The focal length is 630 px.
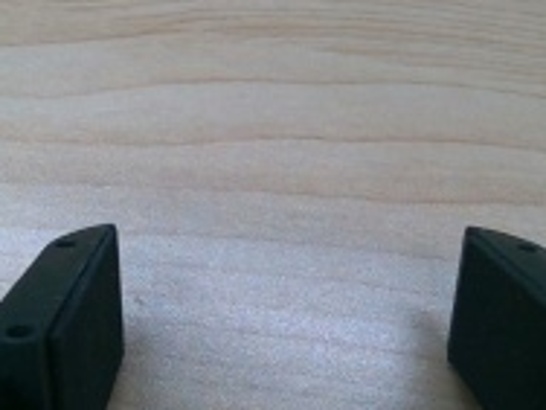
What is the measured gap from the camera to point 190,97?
137 millimetres

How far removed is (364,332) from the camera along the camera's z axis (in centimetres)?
10.9

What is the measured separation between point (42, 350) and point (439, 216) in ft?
0.274

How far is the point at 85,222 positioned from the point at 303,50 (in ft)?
0.208

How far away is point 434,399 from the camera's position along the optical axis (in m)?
0.104

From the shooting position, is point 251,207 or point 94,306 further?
point 251,207

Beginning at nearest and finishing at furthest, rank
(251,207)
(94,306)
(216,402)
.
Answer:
(94,306)
(216,402)
(251,207)

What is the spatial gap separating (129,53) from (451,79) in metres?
0.072

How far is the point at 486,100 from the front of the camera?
14.1cm

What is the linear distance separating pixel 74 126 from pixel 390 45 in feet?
0.239

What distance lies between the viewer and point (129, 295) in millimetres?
111

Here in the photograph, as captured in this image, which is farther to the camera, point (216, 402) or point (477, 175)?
point (477, 175)

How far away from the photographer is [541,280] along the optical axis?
7.8 cm

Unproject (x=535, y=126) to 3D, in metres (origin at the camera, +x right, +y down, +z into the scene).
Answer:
(0.055, -0.016, 0.137)

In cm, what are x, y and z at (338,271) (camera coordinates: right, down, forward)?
(1.2, 1.2, 11.6)

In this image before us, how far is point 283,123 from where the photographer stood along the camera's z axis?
0.134 meters

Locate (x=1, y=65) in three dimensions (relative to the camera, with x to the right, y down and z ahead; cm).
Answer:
(-6.0, -3.1, 13.9)

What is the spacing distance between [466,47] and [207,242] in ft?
0.253

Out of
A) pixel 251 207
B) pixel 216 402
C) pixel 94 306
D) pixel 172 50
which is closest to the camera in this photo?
pixel 94 306

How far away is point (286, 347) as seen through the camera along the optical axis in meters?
0.107

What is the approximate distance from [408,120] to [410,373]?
5.5 cm

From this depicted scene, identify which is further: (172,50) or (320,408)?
(172,50)

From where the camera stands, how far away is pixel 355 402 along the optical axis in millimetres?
103
